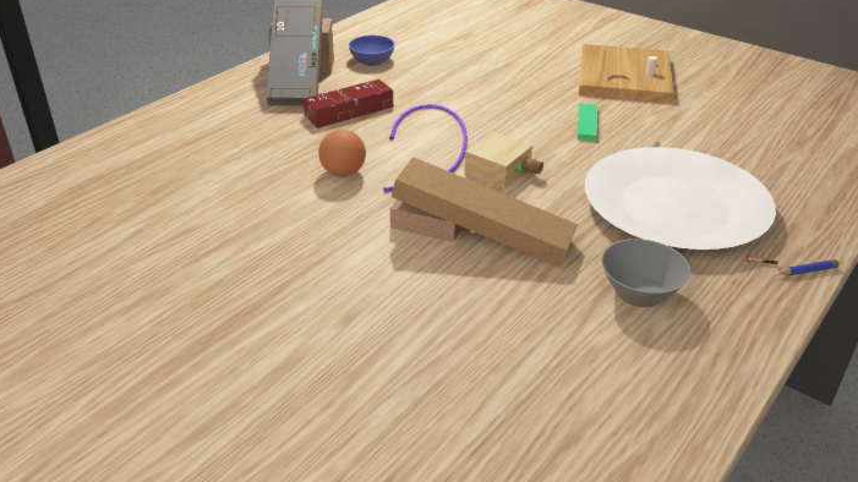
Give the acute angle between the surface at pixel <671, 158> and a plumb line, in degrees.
69
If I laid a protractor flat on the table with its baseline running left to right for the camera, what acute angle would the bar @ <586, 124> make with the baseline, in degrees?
80
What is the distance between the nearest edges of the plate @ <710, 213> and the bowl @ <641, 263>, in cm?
3.0
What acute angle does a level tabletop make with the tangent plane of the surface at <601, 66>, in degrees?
0
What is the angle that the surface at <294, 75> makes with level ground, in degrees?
34
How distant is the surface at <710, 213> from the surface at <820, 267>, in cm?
15.4
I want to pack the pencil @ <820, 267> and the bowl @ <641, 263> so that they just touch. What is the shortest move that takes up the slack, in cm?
12.3
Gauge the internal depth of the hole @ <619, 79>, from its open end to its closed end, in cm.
0.5
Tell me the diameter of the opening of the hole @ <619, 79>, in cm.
3.8
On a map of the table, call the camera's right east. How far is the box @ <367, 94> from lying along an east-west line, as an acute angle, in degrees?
32
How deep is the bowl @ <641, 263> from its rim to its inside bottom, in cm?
3.8
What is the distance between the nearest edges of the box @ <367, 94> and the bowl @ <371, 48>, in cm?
9.6
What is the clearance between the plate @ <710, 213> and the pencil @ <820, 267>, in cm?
4.9
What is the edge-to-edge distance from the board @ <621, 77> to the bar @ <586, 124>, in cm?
4.7
